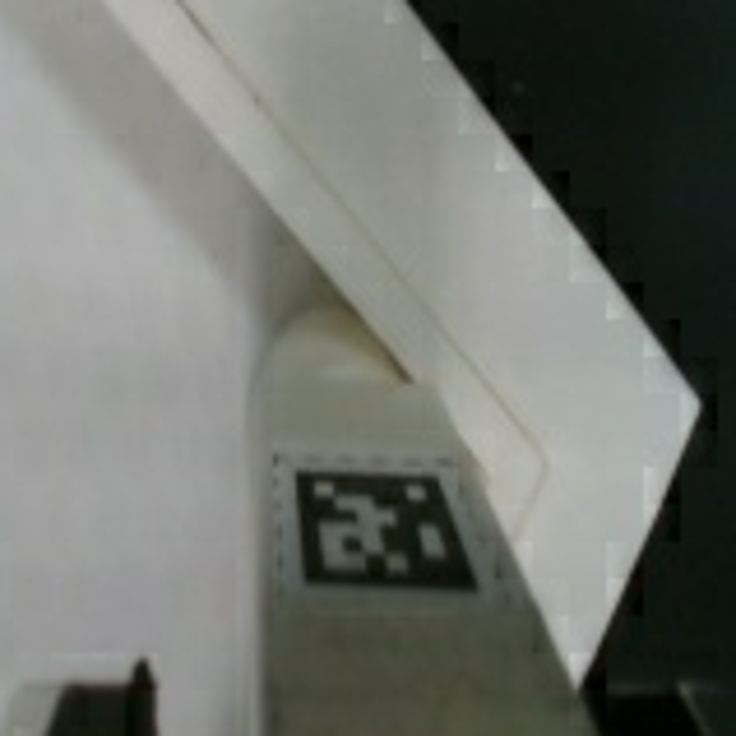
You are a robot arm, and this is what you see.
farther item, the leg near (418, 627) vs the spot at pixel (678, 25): The spot at pixel (678, 25)
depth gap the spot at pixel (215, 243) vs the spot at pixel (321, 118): 26 millimeters
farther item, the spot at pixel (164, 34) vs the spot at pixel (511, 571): The spot at pixel (164, 34)
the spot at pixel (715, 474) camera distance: 168 millimeters
